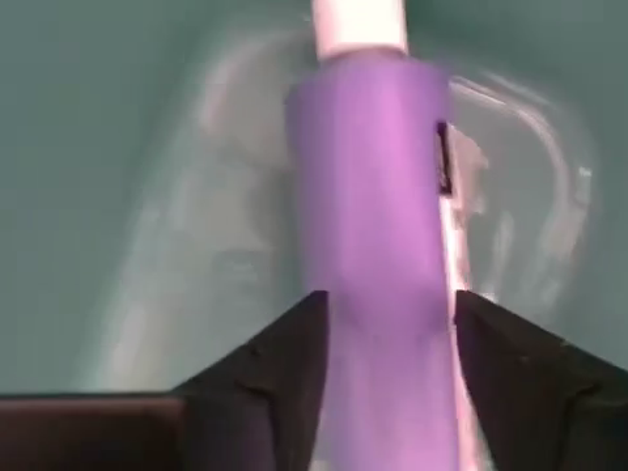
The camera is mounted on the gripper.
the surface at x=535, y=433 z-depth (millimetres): 64
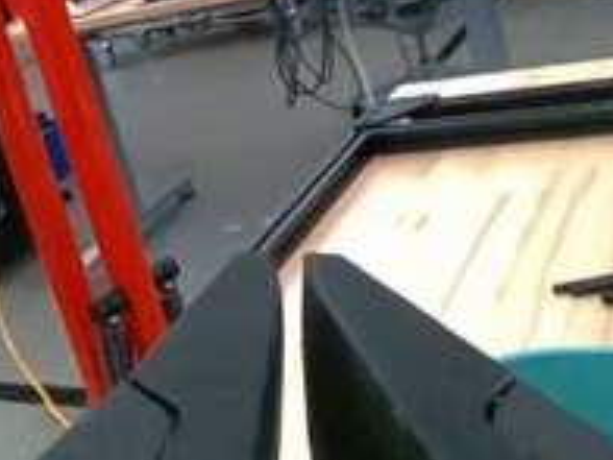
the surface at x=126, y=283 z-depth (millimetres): 299
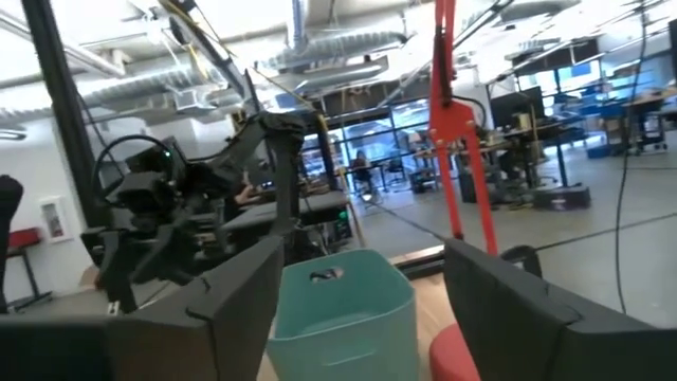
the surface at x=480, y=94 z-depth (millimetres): 5367
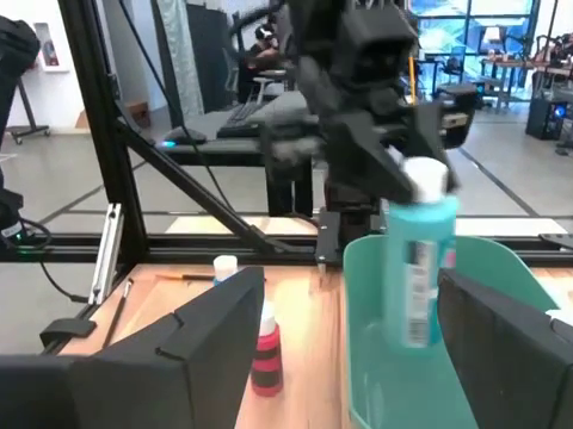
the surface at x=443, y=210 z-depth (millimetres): 251
